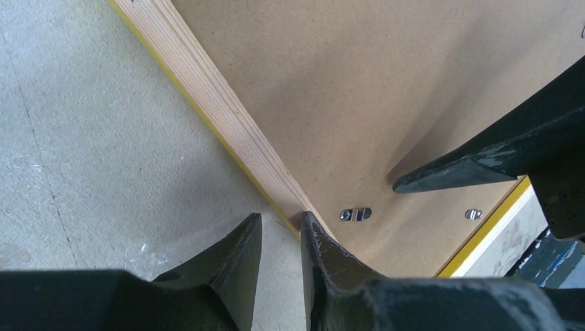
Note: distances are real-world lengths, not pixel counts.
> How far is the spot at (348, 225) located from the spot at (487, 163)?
My estimate is 0.081 metres.
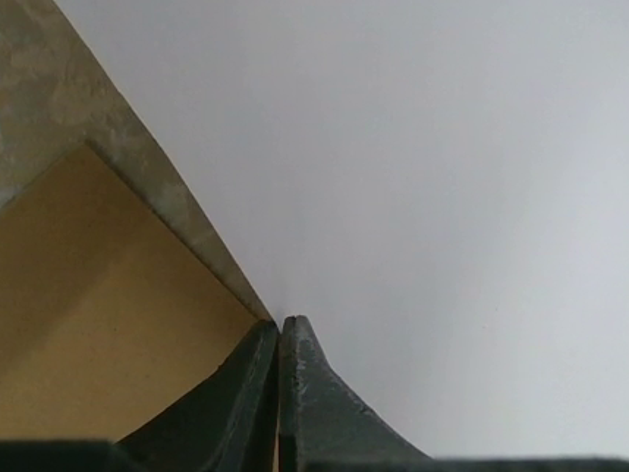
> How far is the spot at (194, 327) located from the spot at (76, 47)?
My estimate is 0.093 metres.
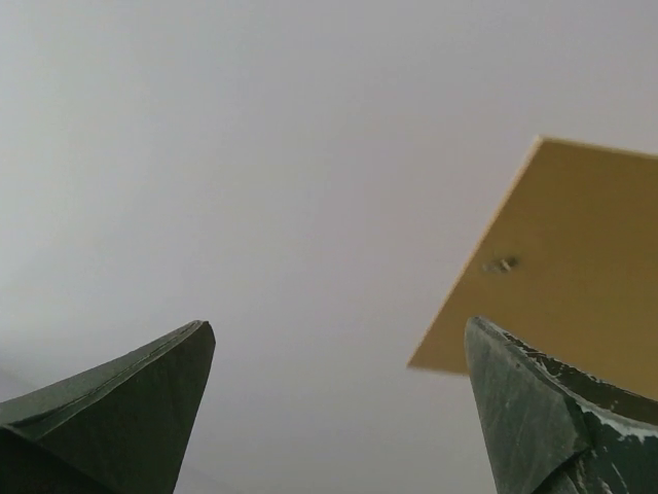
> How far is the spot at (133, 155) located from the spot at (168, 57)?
My estimate is 0.142 metres.
